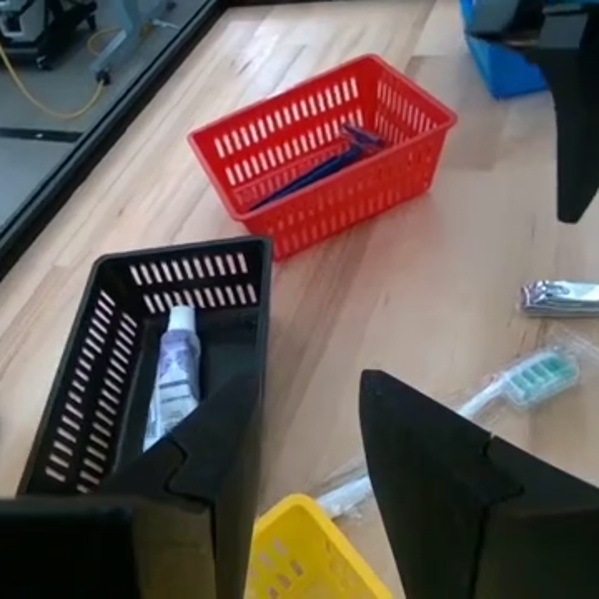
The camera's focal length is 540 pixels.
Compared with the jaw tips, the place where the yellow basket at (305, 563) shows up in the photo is lower.
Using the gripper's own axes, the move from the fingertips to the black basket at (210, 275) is 4.3 cm to the left, 3.9 cm down and 21.7 cm forward.
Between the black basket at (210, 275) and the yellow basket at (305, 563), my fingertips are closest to the yellow basket.
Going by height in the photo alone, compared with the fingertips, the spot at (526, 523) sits lower.
